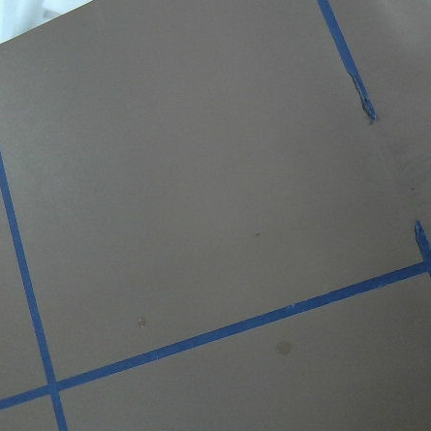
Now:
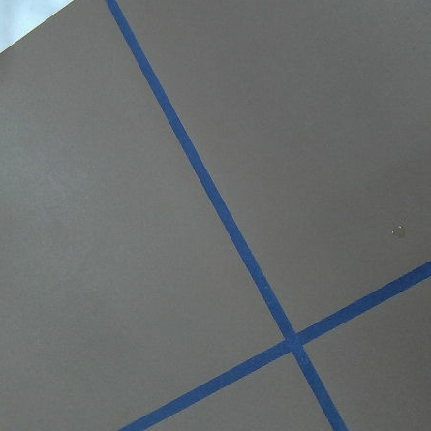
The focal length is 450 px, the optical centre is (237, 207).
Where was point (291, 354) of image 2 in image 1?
[49, 396]
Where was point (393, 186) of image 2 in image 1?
[146, 286]
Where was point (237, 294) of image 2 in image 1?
[22, 343]
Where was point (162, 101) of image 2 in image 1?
[0, 175]
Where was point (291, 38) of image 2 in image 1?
[103, 149]
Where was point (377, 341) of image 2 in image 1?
[108, 399]
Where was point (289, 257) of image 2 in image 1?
[63, 323]
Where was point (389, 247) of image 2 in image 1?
[132, 332]
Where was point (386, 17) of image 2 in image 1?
[173, 151]
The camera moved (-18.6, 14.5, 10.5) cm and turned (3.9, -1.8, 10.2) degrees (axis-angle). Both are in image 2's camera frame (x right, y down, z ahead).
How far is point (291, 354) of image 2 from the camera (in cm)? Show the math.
In image 1: (49, 396)
Lens distortion: small
Corrected for the turn = (49, 396) rotated by (-3.9, 1.8, -10.2) degrees = (99, 461)
Shift in x = 99 - 291 = -192 px
Pixels from centre = 99 - 237 = -138 px
Depth = (focal length · move right - pixels from centre · move ahead) / shift = (450 · (-18.6) - (-138) · 10.5) / (-192) = (-8370 - (-1449)) / (-192) = -6921 / (-192) = 36.0 cm
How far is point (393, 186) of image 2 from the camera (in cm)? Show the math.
In image 1: (146, 286)
Lens distortion: small
Corrected for the turn = (146, 286) rotated by (-3.9, 1.8, -10.2) degrees = (178, 331)
Shift in x = 178 - 393 = -215 px
Pixels from centre = 178 - 237 = -59 px
Depth = (focal length · move right - pixels from centre · move ahead) / shift = (450 · (-18.6) - (-59) · 10.5) / (-215) = (-8370 - (-619.5)) / (-215) = -7750.5 / (-215) = 36.0 cm
